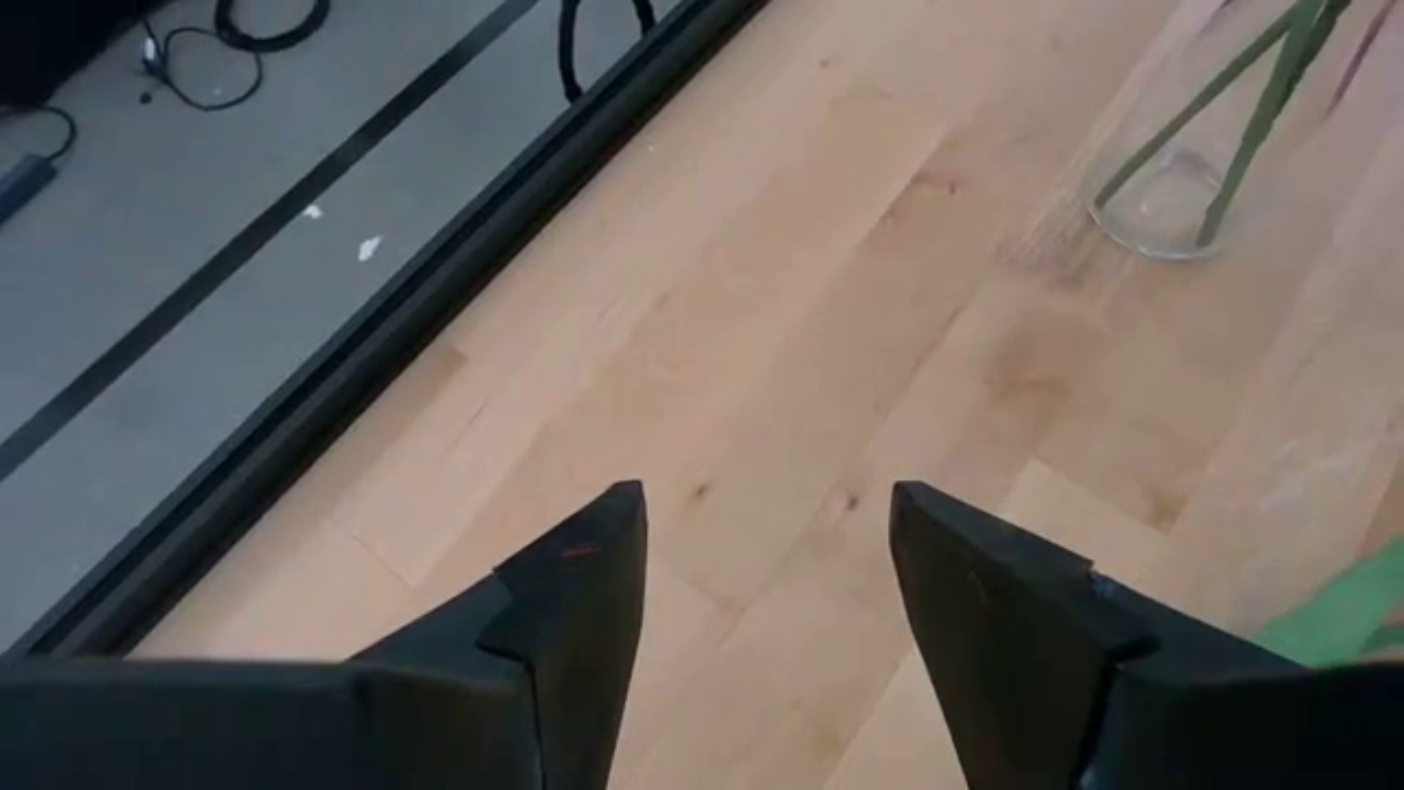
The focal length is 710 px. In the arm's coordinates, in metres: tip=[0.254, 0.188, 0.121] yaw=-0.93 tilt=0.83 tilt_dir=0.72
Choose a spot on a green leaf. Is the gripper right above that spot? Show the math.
Green leaf: pixel (1359, 615)
Spot straight below the gripper: (776, 648)
Gap right in the image ≈ 0.161 m
Gap up in the image ≈ 0.003 m
Image right, in the arm's axes = (cos(yaw), sin(yaw)) = (cos(-0.93), sin(-0.93)) = (0.598, -0.802)
Image up, in the arm's axes = (-sin(yaw), cos(yaw)) = (0.802, 0.598)
Move = gap right × image right + gap up × image up = 0.161 × (0.598, -0.802) + 0.003 × (0.802, 0.598) = (0.099, -0.127) m
Target = tip + move = (0.254, 0.188) + (0.099, -0.127) = (0.353, 0.061) m
Length of the move = √(0.099² + (-0.127)²) = 0.161 m
Lined up (within 0.02 m)? 0.161 ≥ 0.02, so no
